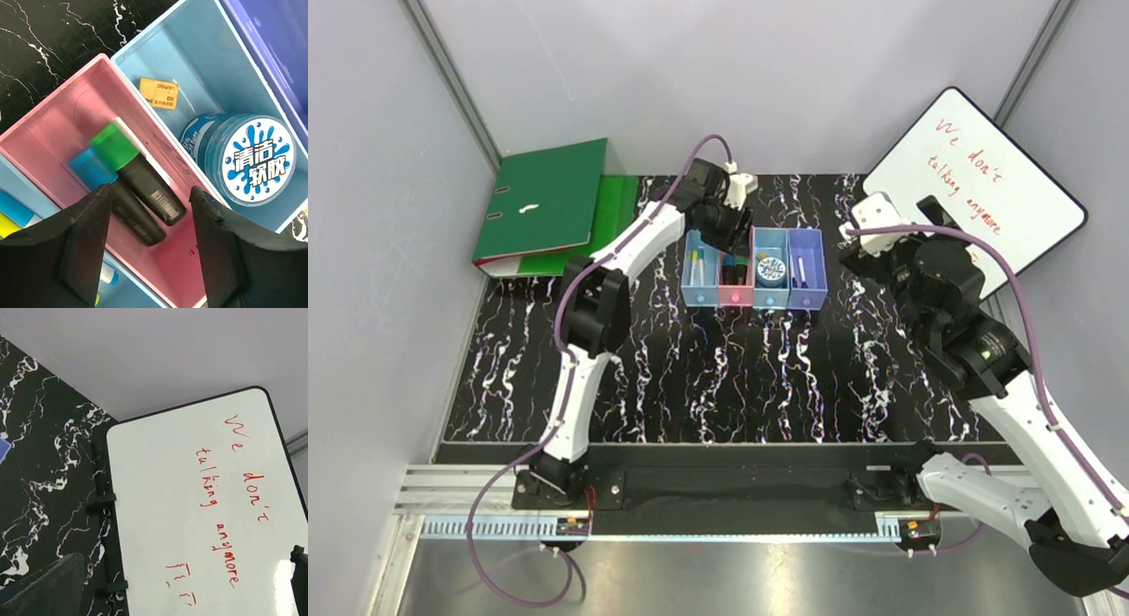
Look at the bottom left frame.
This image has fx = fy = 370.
How far is the whiteboard at pixel 204,520 laterally from where the fingertips are? Don't use digits.
Answer:
Right: three centimetres.
